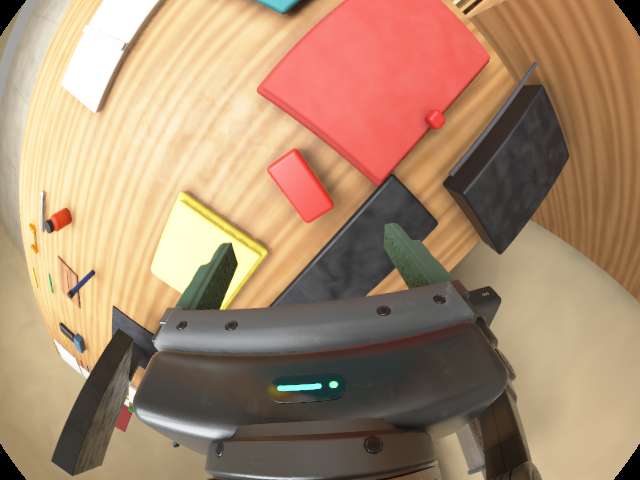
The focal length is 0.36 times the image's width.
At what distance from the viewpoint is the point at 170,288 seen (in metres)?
0.499

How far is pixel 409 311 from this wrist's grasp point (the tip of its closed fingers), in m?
0.105

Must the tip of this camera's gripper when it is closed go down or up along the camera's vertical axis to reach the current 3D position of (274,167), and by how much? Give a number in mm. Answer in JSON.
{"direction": "up", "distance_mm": 118}

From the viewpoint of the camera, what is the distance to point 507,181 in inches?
13.16

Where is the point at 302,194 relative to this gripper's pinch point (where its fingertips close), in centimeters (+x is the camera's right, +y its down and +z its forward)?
(-2.0, -7.7, 20.1)

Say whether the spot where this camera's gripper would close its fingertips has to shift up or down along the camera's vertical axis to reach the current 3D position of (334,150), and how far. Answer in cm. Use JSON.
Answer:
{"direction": "up", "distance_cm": 16.1}

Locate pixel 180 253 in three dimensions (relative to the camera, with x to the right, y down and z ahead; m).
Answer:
(-0.296, 0.029, 0.422)

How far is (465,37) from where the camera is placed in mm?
245

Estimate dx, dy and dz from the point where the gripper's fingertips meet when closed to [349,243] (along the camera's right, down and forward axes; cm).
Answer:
(6.6, 0.3, 28.2)

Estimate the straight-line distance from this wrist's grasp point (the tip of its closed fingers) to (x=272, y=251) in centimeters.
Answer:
31.5

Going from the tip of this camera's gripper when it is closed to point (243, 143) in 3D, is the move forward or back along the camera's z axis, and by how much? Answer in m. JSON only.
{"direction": "forward", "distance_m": 0.202}

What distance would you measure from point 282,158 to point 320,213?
0.111 meters

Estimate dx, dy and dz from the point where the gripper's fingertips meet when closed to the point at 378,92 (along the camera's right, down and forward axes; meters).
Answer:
(0.102, -0.241, 0.143)

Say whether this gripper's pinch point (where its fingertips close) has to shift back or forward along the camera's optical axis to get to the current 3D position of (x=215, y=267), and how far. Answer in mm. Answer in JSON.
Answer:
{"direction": "back", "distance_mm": 35}

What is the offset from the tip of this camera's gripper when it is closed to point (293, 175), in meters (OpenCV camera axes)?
(-0.034, -0.105, 0.186)

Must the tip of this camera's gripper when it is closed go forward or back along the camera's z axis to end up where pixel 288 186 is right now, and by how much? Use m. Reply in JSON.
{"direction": "forward", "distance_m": 0.194}

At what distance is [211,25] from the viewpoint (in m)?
0.252

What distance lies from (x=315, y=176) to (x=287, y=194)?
0.054 m

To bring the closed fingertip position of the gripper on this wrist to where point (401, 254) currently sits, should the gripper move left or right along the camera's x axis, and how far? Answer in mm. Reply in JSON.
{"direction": "right", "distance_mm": 57}

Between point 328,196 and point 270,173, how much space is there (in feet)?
0.335
